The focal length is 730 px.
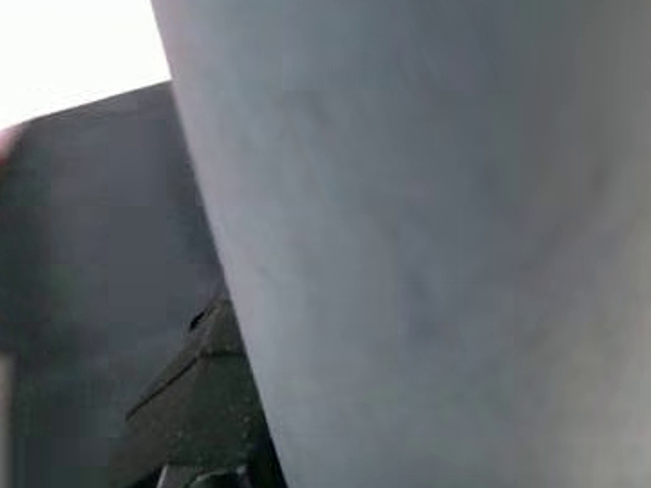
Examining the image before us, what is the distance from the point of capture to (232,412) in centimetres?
6.7

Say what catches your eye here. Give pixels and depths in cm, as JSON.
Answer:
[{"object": "leg", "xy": [505, 105], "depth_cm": 3.9}]

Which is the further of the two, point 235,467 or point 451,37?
point 235,467

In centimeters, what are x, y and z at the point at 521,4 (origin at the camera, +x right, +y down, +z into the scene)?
(1.0, -1.2, 3.6)

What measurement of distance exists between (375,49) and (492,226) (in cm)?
1.3

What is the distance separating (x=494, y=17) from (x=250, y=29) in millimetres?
14

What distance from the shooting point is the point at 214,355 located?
0.073m

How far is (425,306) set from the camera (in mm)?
49

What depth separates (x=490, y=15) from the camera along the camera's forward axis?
3.6cm

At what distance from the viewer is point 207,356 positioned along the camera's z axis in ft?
0.239

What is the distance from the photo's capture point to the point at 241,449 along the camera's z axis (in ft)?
0.210

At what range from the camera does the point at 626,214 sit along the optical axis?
1.67 inches

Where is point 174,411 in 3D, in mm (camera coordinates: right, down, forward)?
(-13, 15, 69)

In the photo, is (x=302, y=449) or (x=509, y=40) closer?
(x=509, y=40)

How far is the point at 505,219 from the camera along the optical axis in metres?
0.044
